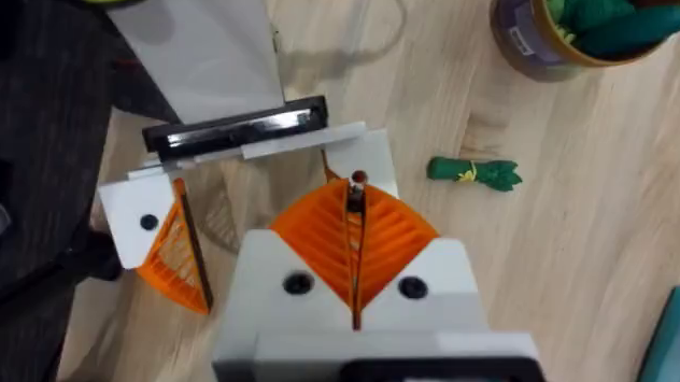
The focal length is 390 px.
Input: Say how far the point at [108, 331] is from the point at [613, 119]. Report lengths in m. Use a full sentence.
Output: The estimated distance from the point at [613, 119] to the point at [108, 331] is 0.609 metres.
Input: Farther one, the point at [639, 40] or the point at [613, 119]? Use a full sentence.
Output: Of the point at [639, 40] and the point at [613, 119], the one with the larger depth is the point at [613, 119].
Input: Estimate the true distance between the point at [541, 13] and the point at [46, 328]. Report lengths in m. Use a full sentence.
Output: The 3D distance between the point at [541, 13] and the point at [46, 328] comes to 1.509 metres.
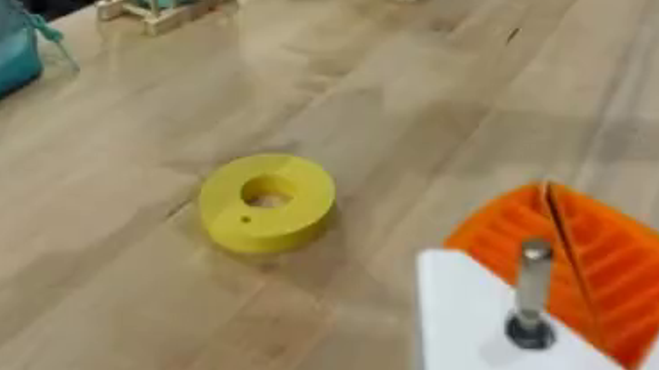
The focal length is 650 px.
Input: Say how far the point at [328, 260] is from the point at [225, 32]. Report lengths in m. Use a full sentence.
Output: The estimated distance from the point at [225, 32] to the point at [328, 260] is 0.352 metres.
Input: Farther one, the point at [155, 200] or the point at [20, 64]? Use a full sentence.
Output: Of the point at [155, 200] and the point at [20, 64], the one with the larger depth is the point at [20, 64].
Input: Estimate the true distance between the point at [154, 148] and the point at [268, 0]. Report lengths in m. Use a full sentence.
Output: The 3D distance between the point at [154, 148] and the point at [268, 0] comes to 0.300 metres.
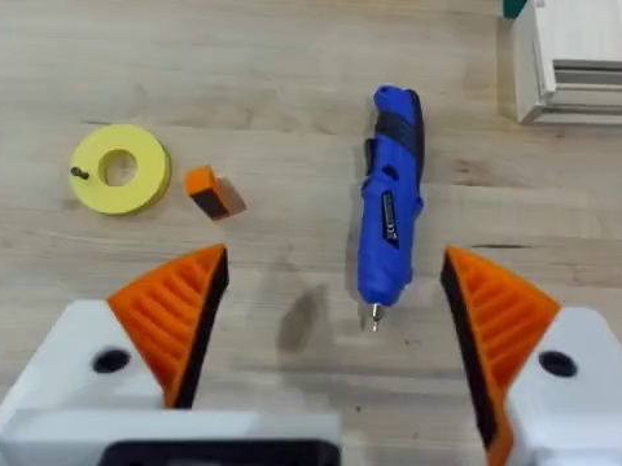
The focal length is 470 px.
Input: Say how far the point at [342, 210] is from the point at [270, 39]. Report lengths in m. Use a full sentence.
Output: The estimated distance from the point at [270, 39] to the point at [342, 210] is 0.197 metres.
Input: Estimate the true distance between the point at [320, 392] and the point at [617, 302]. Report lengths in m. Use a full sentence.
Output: The 3D distance between the point at [320, 392] and the point at [617, 302] comes to 0.281 metres.
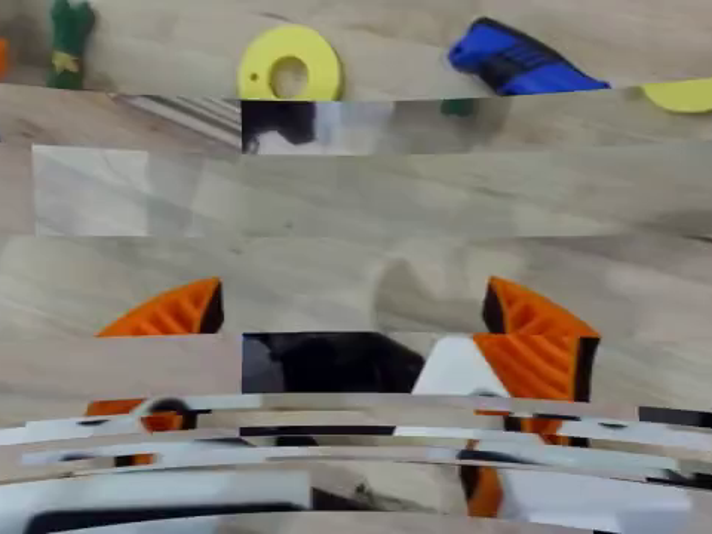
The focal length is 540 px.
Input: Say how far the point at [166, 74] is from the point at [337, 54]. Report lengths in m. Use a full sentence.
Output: The estimated distance from the point at [337, 54] to the point at [166, 74] is 0.161 metres.
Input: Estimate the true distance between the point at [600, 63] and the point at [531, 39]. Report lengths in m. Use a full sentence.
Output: The 3D distance between the point at [600, 63] and the point at [531, 39] comes to 0.056 metres.
